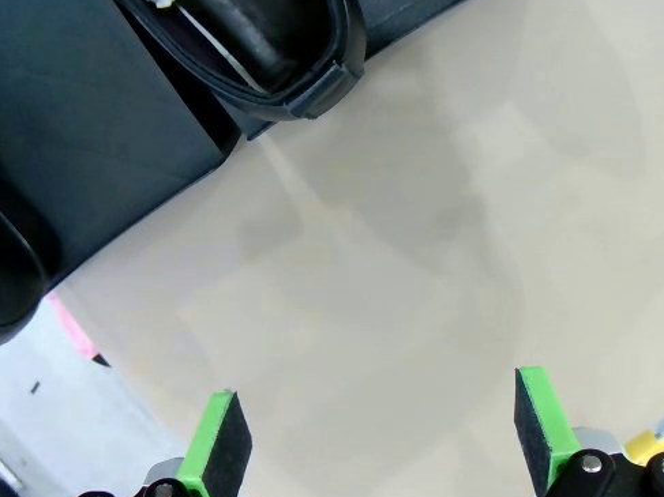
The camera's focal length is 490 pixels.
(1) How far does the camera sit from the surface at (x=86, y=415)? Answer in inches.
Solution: about 64.2 inches
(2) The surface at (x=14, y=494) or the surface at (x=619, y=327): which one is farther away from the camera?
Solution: the surface at (x=14, y=494)
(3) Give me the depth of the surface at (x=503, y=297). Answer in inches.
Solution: about 13.2 inches
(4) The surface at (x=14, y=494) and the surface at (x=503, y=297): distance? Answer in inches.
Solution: about 102.5 inches
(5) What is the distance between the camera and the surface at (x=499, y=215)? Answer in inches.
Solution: about 12.5 inches
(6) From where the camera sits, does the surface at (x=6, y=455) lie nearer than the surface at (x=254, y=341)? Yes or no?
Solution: no
